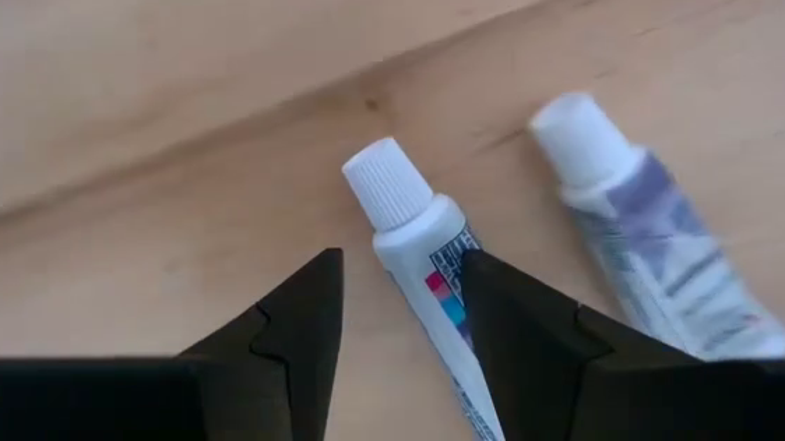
Q: Would you say the tube near column 690, row 306 is left or right of the gripper? Reply in plain English.
A: Right, as far as I can tell.
Q: How far should the fingers shift up or down, in the wrist frame, to be in line with the tube near column 690, row 306? Reply in plain English.
A: 1.1 cm down in the tool frame.
